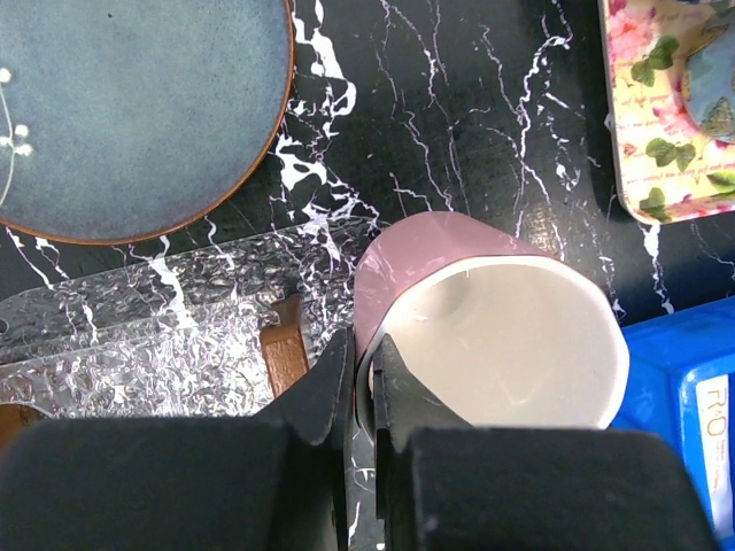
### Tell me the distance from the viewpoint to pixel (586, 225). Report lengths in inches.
11.9

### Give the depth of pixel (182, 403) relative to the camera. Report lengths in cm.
27.2

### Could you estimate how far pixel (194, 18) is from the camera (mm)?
246

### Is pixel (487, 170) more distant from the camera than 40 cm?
no

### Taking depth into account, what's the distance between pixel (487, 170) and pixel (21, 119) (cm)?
27.2

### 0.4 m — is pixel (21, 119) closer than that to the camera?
yes

